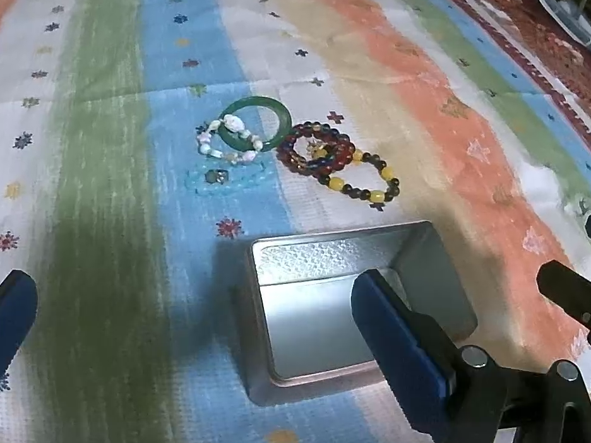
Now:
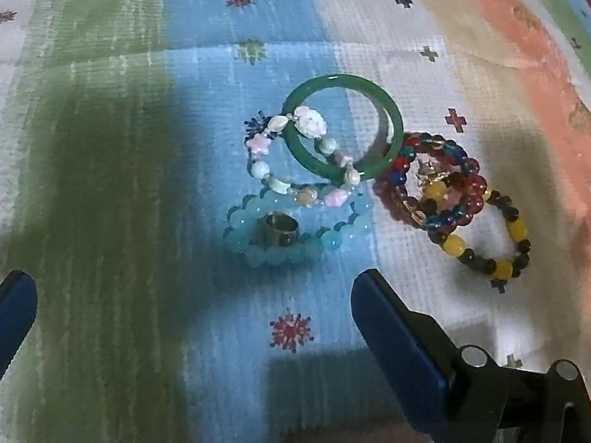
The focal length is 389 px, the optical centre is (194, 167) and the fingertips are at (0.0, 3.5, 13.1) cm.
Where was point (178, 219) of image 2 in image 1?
[158, 175]
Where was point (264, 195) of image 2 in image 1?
[208, 160]
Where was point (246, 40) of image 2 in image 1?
[194, 84]
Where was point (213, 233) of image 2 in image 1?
[178, 181]
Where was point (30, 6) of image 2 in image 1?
[56, 69]
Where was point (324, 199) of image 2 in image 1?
[242, 159]
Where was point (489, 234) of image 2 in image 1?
[363, 176]
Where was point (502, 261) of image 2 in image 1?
[375, 191]
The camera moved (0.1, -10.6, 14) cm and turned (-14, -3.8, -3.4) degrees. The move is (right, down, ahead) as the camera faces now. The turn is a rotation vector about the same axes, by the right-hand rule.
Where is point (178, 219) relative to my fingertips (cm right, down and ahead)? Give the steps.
Same point in image 1: (158, 175)
Lens distortion: small
Without the rotation = (158, 175) rotated by (14, 3.8, 3.4) degrees = (186, 77)
Shift in y = 77 - 219 = -142 px
Pixels from centre = 77 - 167 = -90 px
Depth = (focal length · move down - pixels from centre · move ahead) / shift = (389 · (-10.6) - (-90) · 14) / (-142) = (-4123.4 - (-1260)) / (-142) = -2863.4 / (-142) = 20.2 cm
Right of the camera = (x - centre x) · depth / focal length = (178 - 194) · 20.2 / 389 = -0.8 cm
Down from the camera = (y - centre y) · depth / focal length = (219 - 167) · 20.2 / 389 = 2.7 cm
From the fingertips = (right, down, depth) - fingertips = (-0.8, 2.7, 20.2) - (0.0, 3.5, 13.1) = (-0.8, -0.8, 7.1) cm
Between the fingers? no
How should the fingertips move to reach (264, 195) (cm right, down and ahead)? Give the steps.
Same point in image 1: (208, 160)
Lens distortion: small
Without the rotation = (208, 160) rotated by (14, 3.8, 3.4) degrees = (238, 64)
Shift in y = 64 - 195 = -131 px
Pixels from centre = 64 - 167 = -103 px
Depth = (focal length · move down - pixels from centre · move ahead) / shift = (389 · (-10.6) - (-103) · 14) / (-131) = (-4123.4 - (-1442)) / (-131) = -2681.4 / (-131) = 20.5 cm
Right of the camera = (x - centre x) · depth / focal length = (264 - 194) · 20.5 / 389 = 3.7 cm
Down from the camera = (y - centre y) · depth / focal length = (195 - 167) · 20.5 / 389 = 1.5 cm
From the fingertips = (right, down, depth) - fingertips = (3.7, 1.5, 20.5) - (0.0, 3.5, 13.1) = (3.7, -2.0, 7.4) cm
Between the fingers? no
